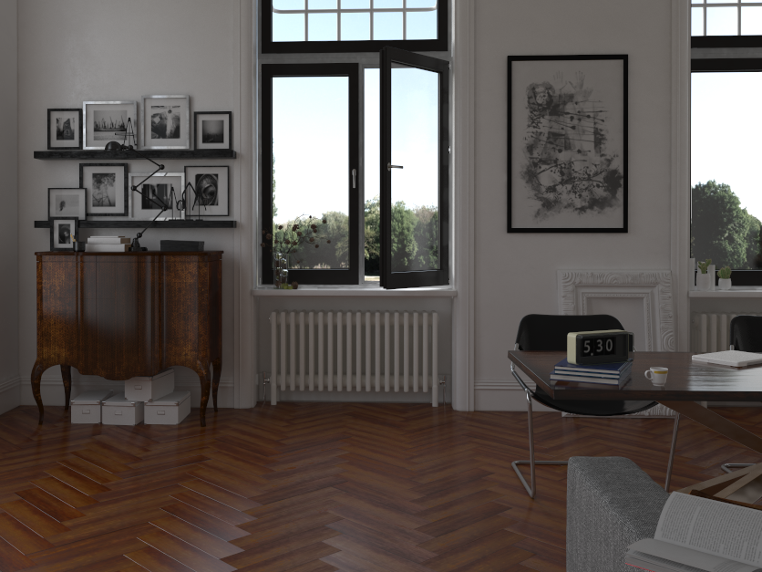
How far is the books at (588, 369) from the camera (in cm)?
331.3
